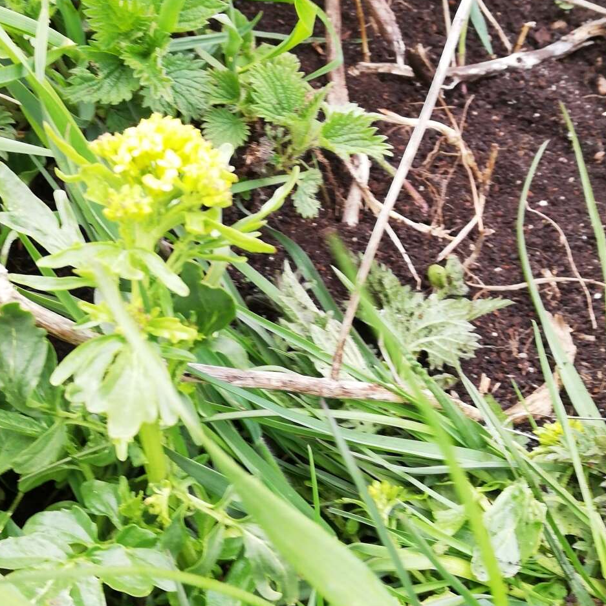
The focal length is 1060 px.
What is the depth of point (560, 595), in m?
0.324
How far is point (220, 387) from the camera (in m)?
0.333
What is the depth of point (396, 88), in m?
0.430
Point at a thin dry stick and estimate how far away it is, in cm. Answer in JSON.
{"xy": [442, 67], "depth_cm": 34.6}
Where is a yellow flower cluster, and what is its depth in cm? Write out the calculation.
Position in the image: (162, 168)
Opposite edges: (96, 156), (235, 173)
Size in pixels = √((235 − 96)² + (173 − 156)²) = 140 px
True size ≈ 3.5 cm
Distance = focal length × true size / size in pixels = 1060 × 3.5 / 140 = 26.5 cm
